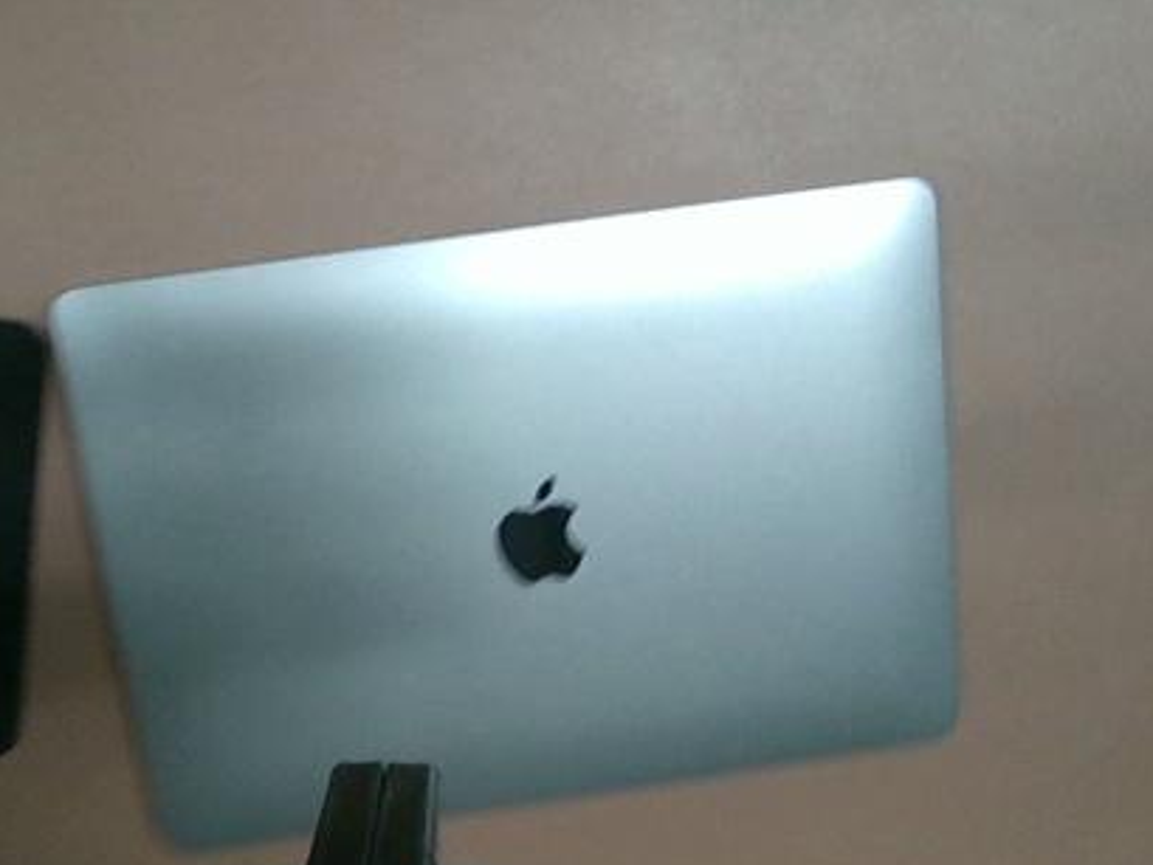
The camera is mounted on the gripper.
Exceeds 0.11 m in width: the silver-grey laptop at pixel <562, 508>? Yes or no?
Yes
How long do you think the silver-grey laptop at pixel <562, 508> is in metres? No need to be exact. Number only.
0.30
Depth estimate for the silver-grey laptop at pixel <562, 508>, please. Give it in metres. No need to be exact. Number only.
0.39
